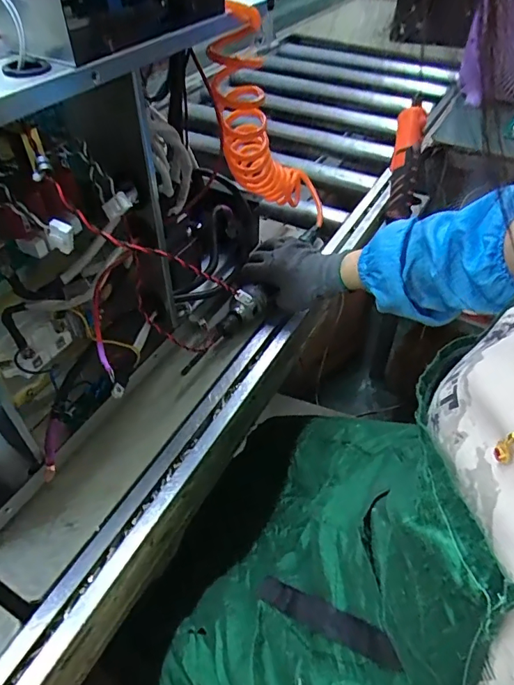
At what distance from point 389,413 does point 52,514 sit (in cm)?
106.5

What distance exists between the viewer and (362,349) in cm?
141.6

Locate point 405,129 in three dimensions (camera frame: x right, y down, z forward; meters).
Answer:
(0.245, -0.352, 0.771)

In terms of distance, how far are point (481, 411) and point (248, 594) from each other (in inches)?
14.73

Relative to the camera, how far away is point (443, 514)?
243 millimetres

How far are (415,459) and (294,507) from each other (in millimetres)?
193

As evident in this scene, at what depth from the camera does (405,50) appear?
138.6 centimetres

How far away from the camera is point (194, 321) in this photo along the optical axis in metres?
0.592

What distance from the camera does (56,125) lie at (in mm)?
353

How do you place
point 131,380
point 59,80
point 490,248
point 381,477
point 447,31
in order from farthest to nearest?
1. point 447,31
2. point 131,380
3. point 381,477
4. point 490,248
5. point 59,80

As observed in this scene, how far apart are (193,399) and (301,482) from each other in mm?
198

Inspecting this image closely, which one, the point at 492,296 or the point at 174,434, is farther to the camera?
the point at 174,434

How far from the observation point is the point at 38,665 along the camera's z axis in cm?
36.3

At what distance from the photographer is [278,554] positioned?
0.565 metres

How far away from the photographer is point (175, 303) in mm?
568

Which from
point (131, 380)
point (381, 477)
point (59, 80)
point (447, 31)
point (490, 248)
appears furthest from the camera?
point (447, 31)

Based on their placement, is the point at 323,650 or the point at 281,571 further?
the point at 281,571

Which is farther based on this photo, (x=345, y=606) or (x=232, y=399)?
(x=232, y=399)

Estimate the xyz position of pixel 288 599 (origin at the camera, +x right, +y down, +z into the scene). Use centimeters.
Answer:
(3.2, 25.7, 47.1)

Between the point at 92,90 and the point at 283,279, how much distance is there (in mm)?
310

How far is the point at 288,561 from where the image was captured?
54.6cm

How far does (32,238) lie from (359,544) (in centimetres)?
38.1

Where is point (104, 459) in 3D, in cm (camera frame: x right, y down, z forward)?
(-15.3, 11.8, 47.4)
